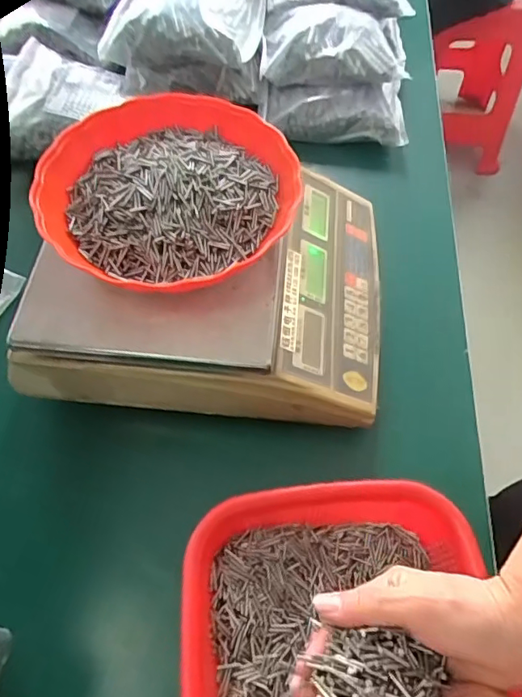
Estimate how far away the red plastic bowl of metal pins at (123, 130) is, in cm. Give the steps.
Opposite edges: (28, 193), (303, 193)
Actual size ≈ 23.5 cm
Size in the image = 303 - 28 = 275 px
Focal length ≈ 540 px
Depth = focal length × actual size / size in the image = 540 × 23.5 / 275 = 46.1 cm
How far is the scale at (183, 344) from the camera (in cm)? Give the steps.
Opposite edges: (9, 327), (381, 325)
Actual size ≈ 34.7 cm
Size in the image = √((381 - 9)² + (327 - 325)²) = 372 px
Depth = focal length × actual size / size in the image = 540 × 34.7 / 372 = 50.4 cm
